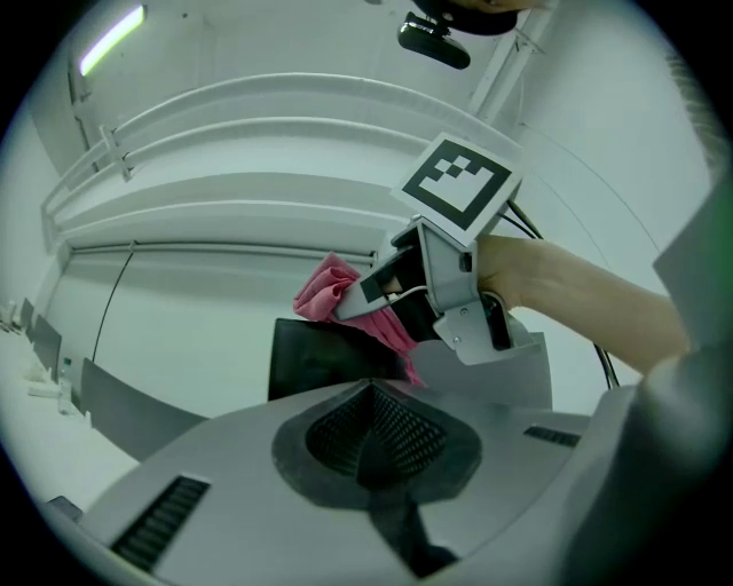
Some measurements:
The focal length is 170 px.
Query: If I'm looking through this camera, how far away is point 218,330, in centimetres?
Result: 62.0 centimetres
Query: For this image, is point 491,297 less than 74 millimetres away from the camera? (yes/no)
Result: no
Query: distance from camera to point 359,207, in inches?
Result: 31.2 inches
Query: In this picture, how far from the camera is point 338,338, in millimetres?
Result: 171 millimetres
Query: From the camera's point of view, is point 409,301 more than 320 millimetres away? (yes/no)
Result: no
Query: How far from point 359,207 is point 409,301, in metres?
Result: 0.783 metres
